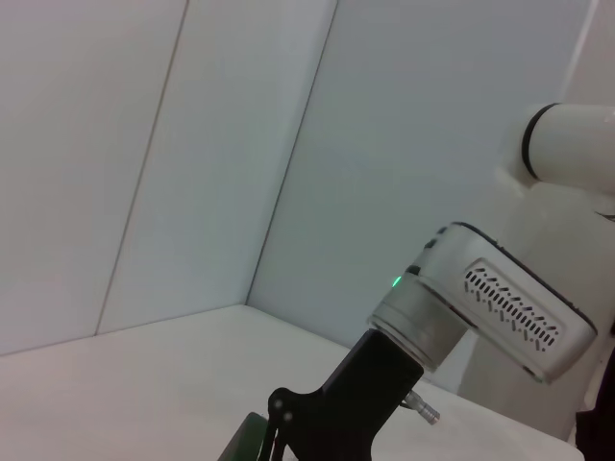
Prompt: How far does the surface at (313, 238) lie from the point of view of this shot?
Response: 102.6 cm

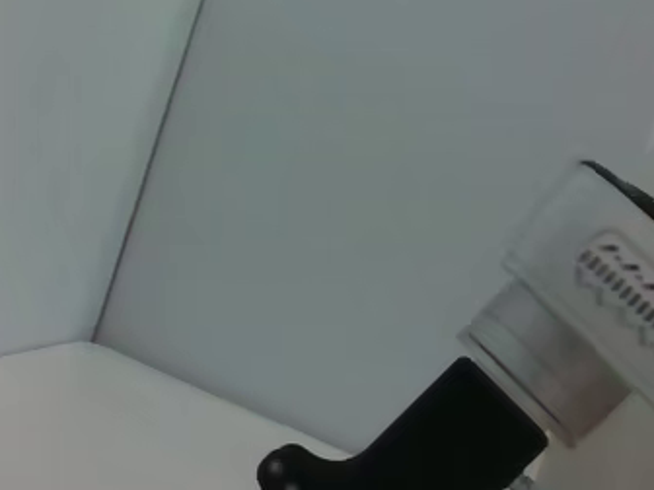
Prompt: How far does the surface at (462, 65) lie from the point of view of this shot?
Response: 97.0 cm

